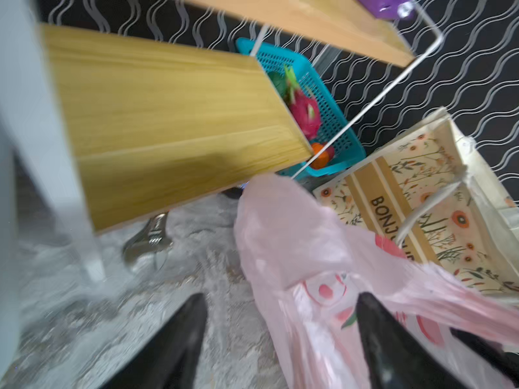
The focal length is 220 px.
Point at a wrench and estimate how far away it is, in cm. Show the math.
Pixel: (149, 236)
Edge pixels: (139, 231), (166, 258)
Apparent size = √((166 - 139)² + (258 - 231)²) = 38 px
Physical size ≈ 5.1 cm
Distance = focal length × physical size / apparent size = 220 × 5.1 / 38 = 29.5 cm
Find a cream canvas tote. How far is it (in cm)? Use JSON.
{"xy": [432, 202], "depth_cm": 36.2}
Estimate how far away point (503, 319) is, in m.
0.160
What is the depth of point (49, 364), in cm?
21.7
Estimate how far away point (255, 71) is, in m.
0.361
